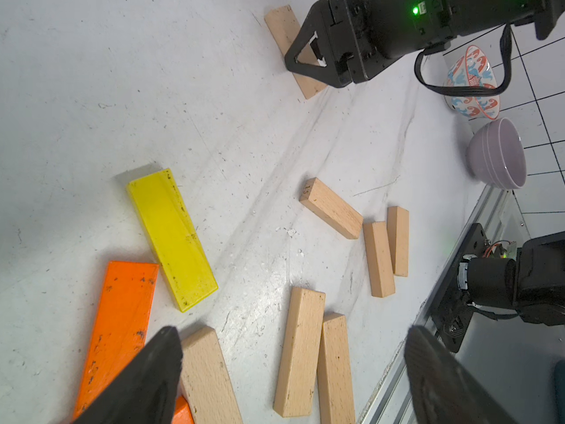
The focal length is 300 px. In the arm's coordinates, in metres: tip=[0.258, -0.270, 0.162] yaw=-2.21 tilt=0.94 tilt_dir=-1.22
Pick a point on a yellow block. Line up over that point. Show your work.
Yellow block: pixel (155, 196)
Spot straight below the gripper: (163, 296)
Gap right in the image ≈ -0.015 m
Gap up in the image ≈ 0.061 m
Image right, in the arm's axes = (cos(yaw), sin(yaw)) = (cos(-2.21), sin(-2.21)) = (-0.597, -0.803)
Image up, in the arm's axes = (-sin(yaw), cos(yaw)) = (0.803, -0.597)
Move = gap right · image right + gap up · image up = -0.015 · (-0.597, -0.803) + 0.061 · (0.803, -0.597) = (0.058, -0.024) m
New position = tip + move = (0.258, -0.270) + (0.058, -0.024) = (0.316, -0.294) m
Length of the move = √(0.058² + (-0.024)²) = 0.063 m
Lined up already (within 0.02 m)? 0.063 ≥ 0.02, so no
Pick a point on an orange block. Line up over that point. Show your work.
Orange block: pixel (120, 326)
Spot straight below the gripper: (163, 296)
Gap right in the image ≈ -0.026 m
Gap up in the image ≈ -0.013 m
Image right, in the arm's axes = (cos(yaw), sin(yaw)) = (cos(-2.21), sin(-2.21)) = (-0.597, -0.803)
Image up, in the arm's axes = (-sin(yaw), cos(yaw)) = (0.803, -0.597)
Move = gap right · image right + gap up · image up = -0.026 · (-0.597, -0.803) + (-0.013) · (0.803, -0.597) = (0.005, 0.029) m
New position = tip + move = (0.258, -0.270) + (0.005, 0.029) = (0.263, -0.241) m
Length of the move = √(0.005² + 0.029²) = 0.029 m
Lined up already (within 0.02 m)? 0.029 ≥ 0.02, so no
